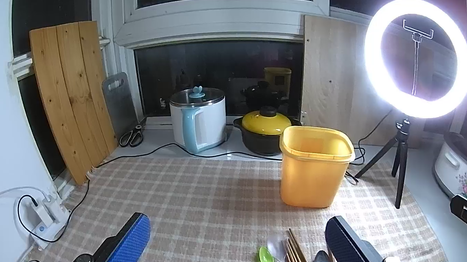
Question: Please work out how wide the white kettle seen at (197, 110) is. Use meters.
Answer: About 0.156 m

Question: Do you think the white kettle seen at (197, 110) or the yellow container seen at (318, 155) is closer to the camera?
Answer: The yellow container

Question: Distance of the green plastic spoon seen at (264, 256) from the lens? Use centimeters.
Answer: About 32.7 cm

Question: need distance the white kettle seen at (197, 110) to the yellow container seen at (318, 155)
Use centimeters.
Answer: About 33.4 cm

